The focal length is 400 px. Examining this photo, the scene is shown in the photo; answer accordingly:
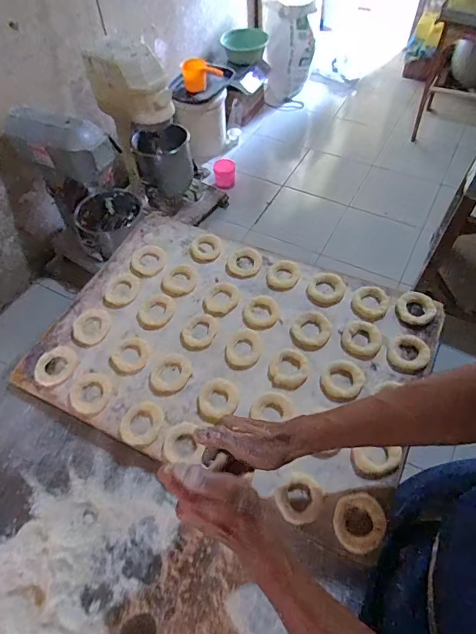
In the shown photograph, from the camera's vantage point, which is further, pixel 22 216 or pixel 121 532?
pixel 22 216

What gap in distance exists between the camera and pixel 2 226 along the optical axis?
174.3 centimetres

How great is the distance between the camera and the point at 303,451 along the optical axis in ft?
1.446

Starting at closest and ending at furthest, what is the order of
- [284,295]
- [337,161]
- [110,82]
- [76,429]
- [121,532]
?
[121,532] → [76,429] → [284,295] → [110,82] → [337,161]

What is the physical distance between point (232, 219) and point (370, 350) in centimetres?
169.8

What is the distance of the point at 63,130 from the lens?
144.1 cm

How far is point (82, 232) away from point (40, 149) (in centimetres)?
34.1

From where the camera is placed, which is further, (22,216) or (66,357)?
(22,216)

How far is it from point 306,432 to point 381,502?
0.527 ft

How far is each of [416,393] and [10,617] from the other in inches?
21.07

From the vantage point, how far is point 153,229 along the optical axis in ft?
2.667

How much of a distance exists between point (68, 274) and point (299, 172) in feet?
5.125

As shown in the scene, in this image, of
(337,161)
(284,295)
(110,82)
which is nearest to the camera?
(284,295)

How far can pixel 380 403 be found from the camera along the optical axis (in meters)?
0.445

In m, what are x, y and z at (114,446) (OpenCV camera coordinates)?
(-0.181, 0.191, 0.588)

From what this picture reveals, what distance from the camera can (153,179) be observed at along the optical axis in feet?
6.327

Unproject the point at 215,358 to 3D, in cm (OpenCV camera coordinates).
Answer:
(-3.5, 6.6, 63.6)

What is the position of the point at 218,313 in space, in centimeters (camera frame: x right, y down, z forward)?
(-3.3, -0.5, 68.1)

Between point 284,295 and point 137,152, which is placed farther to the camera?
point 137,152

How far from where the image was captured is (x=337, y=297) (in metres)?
0.690

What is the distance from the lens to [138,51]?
1.561 m

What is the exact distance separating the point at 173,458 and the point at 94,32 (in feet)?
6.561

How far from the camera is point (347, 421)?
1.461ft
